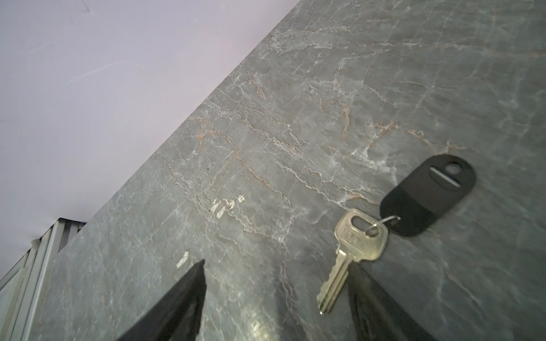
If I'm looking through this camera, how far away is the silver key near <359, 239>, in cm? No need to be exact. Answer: It's 10 cm away.
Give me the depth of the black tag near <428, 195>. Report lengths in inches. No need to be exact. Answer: Roughly 4 in from the viewpoint.
